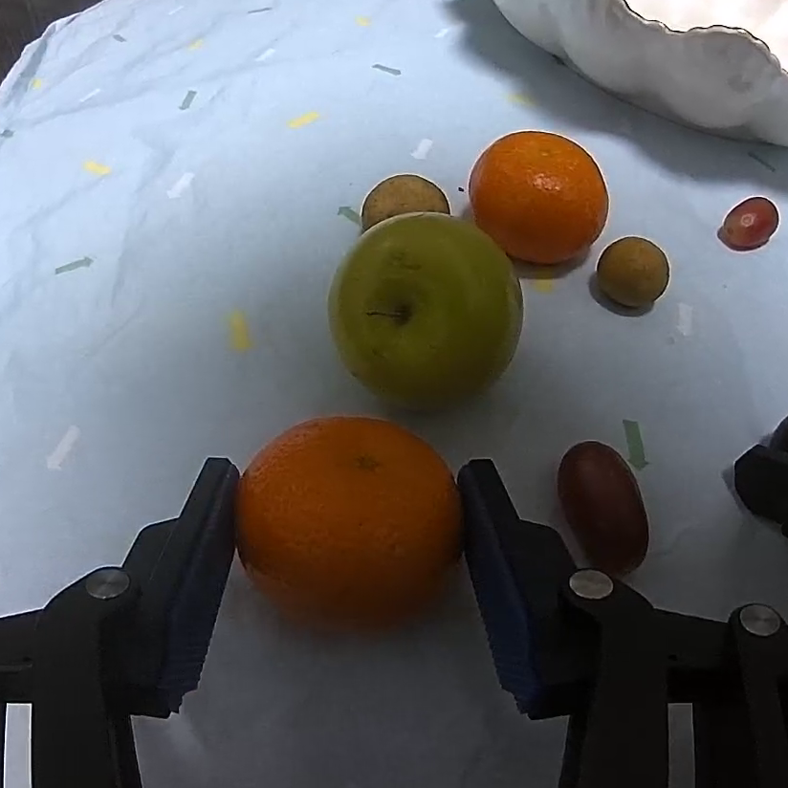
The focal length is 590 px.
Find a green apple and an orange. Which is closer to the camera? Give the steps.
Green apple: at (426, 310), depth ~ 12.7 cm
Orange: at (346, 504), depth ~ 9.8 cm
Depths: 9.8 < 12.7
Closer to the camera: orange
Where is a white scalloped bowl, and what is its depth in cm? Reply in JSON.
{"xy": [618, 21], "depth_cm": 18.3}
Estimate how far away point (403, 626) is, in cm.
11.8
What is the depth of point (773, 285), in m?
0.17
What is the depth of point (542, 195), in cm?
16.6
